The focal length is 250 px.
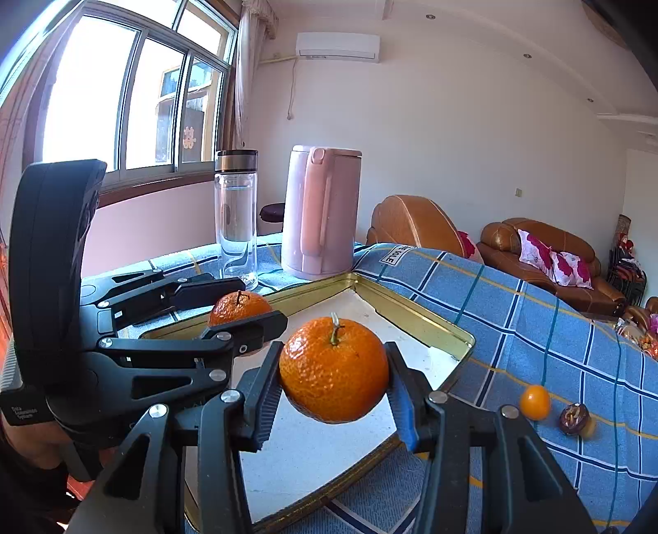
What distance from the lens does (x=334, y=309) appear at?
33.2cm

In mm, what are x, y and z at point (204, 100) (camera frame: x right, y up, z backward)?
(-1072, 1543, -1508)

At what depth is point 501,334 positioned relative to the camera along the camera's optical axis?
0.30 meters

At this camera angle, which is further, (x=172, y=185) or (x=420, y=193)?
(x=420, y=193)

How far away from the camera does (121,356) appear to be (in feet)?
0.26

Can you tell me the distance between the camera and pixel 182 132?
1268mm

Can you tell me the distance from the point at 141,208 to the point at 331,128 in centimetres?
183.3

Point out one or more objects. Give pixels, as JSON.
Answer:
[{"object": "dark passion fruit", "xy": [573, 418]}, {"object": "kumquat", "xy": [534, 402]}]

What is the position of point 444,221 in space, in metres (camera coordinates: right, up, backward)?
(0.612, 0.336, -1.253)

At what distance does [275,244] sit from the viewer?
1.715 feet

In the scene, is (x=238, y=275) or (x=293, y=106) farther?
(x=293, y=106)

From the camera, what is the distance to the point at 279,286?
398 millimetres

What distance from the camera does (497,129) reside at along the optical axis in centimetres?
186.9

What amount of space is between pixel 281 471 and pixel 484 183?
2842 mm

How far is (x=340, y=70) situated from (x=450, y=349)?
265.4 cm

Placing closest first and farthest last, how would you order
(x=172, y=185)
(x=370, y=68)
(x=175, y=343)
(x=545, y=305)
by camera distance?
(x=175, y=343) < (x=545, y=305) < (x=172, y=185) < (x=370, y=68)

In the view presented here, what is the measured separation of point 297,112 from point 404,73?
1157mm

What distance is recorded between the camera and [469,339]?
0.758 feet
